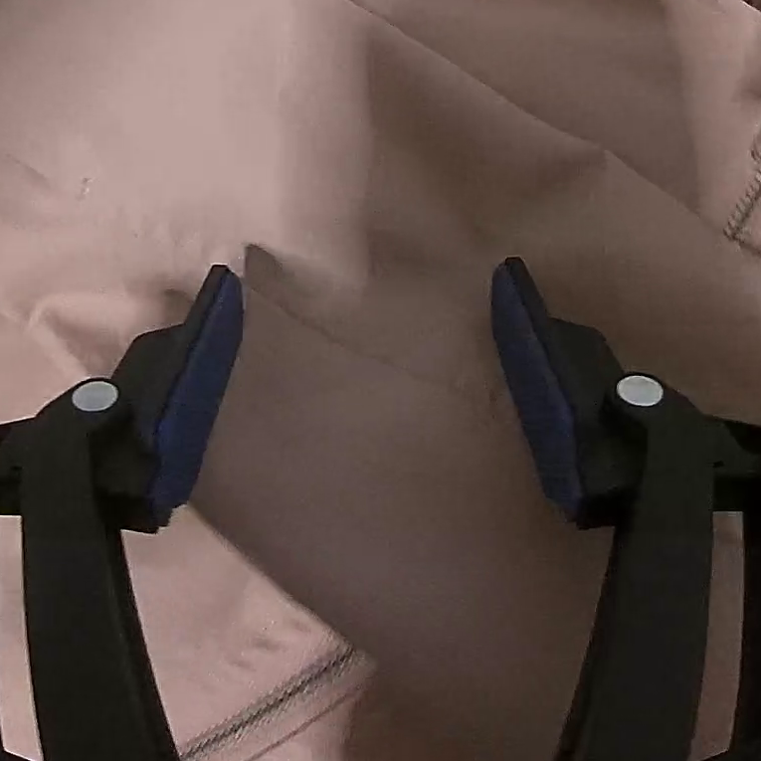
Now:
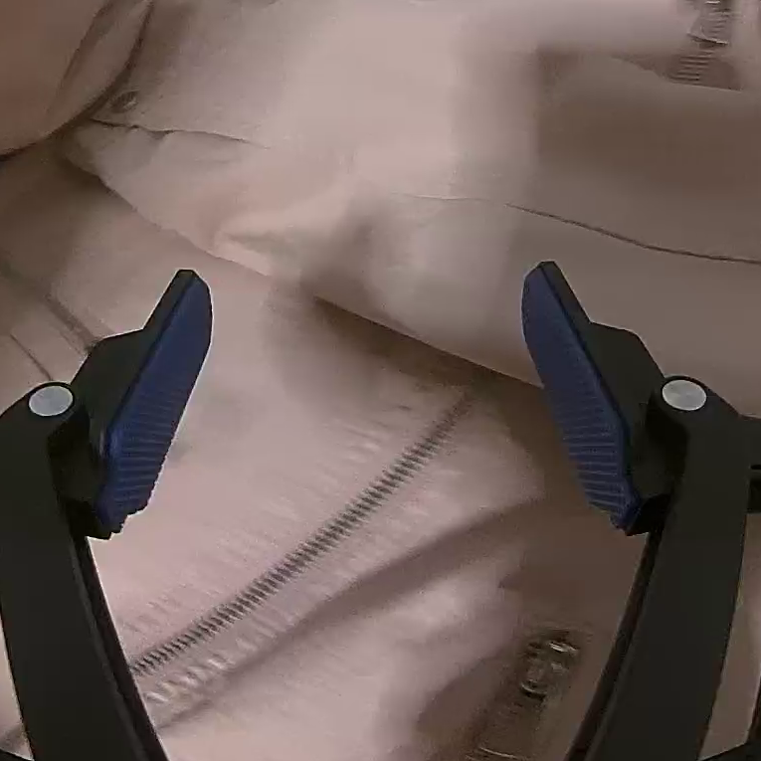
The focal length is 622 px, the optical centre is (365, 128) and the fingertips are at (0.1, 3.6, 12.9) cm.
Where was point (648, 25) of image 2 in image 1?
[694, 114]
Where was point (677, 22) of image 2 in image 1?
[736, 124]
